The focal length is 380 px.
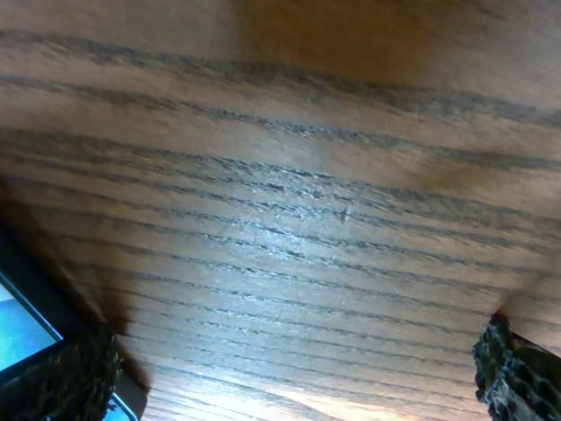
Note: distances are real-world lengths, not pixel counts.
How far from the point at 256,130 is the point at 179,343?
6.6cm

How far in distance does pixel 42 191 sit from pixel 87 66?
0.030 m

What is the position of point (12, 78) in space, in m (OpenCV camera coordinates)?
(-0.045, -0.022, 0.066)

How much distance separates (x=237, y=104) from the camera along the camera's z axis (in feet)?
0.212

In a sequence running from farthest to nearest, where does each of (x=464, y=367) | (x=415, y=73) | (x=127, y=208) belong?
(x=464, y=367), (x=127, y=208), (x=415, y=73)

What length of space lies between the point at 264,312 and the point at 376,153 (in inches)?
1.92

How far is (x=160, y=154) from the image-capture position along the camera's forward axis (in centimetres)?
7.1

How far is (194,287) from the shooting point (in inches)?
3.57

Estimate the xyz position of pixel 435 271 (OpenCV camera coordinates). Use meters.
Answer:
(0.034, 0.013, 0.081)

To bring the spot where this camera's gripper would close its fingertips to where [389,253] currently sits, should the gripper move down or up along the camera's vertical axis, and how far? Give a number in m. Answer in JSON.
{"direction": "up", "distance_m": 0.025}

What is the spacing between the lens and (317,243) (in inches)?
3.14

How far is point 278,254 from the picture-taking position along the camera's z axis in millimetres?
82

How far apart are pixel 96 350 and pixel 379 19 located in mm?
89

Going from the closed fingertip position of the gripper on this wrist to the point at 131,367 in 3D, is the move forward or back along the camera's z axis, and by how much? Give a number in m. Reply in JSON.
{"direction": "forward", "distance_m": 0.017}

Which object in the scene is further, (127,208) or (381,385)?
(381,385)

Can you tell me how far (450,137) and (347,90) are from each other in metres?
0.020

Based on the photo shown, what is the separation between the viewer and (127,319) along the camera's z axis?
10.0 centimetres

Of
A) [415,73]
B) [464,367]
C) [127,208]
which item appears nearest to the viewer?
[415,73]

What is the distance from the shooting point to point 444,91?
0.060 metres

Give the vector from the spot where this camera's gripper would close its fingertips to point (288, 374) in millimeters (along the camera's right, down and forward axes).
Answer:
(-3, 13, 12)

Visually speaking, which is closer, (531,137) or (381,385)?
(531,137)

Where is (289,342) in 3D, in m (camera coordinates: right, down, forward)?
(0.002, 0.034, 0.099)

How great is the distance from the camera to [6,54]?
6.4 cm

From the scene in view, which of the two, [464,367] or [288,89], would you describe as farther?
[464,367]

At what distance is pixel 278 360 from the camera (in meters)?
0.104

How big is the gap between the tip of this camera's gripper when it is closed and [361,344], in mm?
16

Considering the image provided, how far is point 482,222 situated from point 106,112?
0.239 ft
